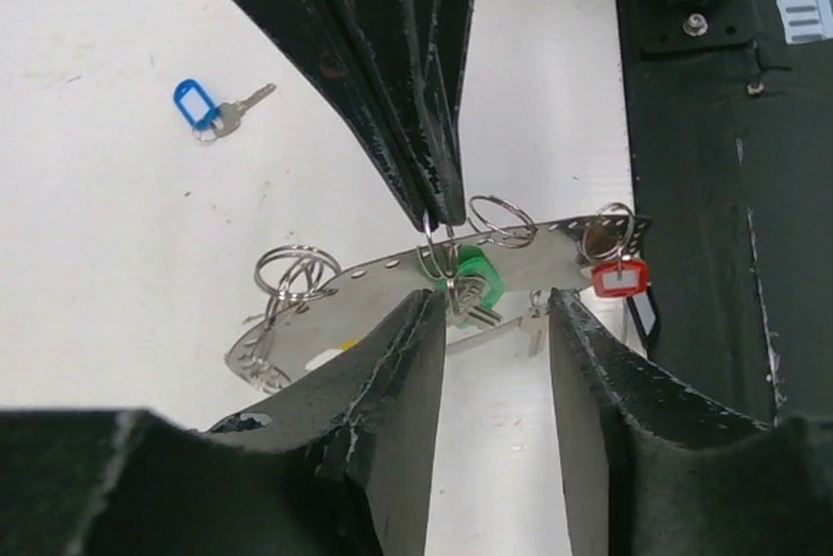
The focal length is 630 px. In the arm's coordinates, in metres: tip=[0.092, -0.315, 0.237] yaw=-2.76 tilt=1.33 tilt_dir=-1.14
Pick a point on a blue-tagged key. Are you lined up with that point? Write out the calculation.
Blue-tagged key: pixel (207, 110)
Going straight down, the gripper lands at: (576, 426)
Error right in the picture ≈ -0.247 m
Error up in the picture ≈ 0.215 m
Picture right, in the arm's axes = (cos(yaw), sin(yaw)) = (cos(-2.76), sin(-2.76)) = (-0.928, -0.372)
Picture up, in the arm's axes = (-sin(yaw), cos(yaw)) = (0.372, -0.928)
Move = error right × picture right + error up × picture up = -0.247 × (-0.928, -0.372) + 0.215 × (0.372, -0.928) = (0.309, -0.108) m
Goal = tip + move = (0.092, -0.315) + (0.309, -0.108) = (0.401, -0.423) m
Length of the move = √(0.309² + (-0.108)²) = 0.327 m
Lined up (within 0.02 m)? 0.327 ≥ 0.02, so no
